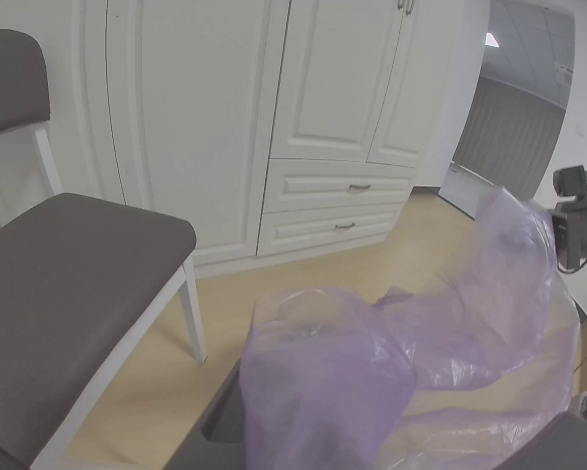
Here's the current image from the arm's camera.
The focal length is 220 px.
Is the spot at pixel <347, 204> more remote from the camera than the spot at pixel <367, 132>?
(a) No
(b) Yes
b
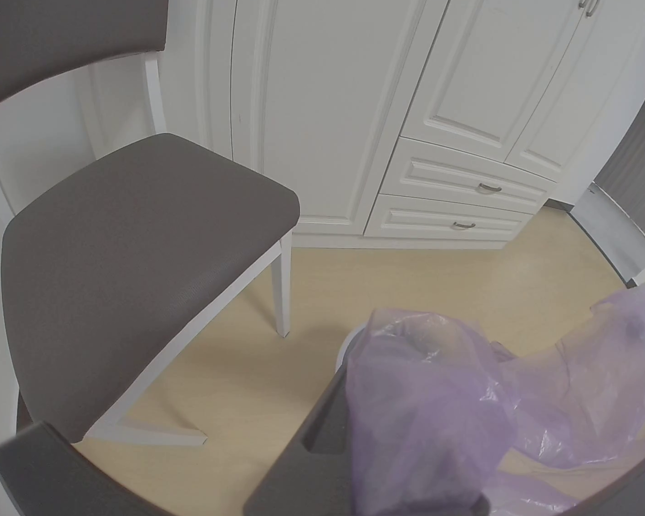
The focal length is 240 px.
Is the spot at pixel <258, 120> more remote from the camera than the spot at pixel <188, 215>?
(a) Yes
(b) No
a
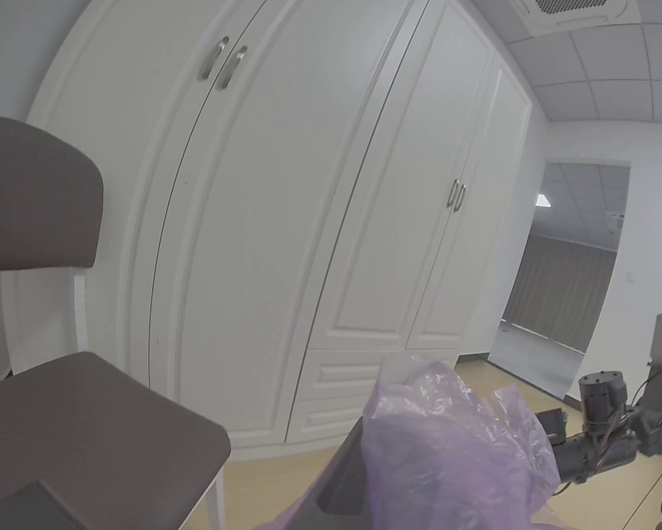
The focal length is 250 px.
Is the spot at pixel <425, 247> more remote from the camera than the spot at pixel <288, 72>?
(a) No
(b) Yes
b
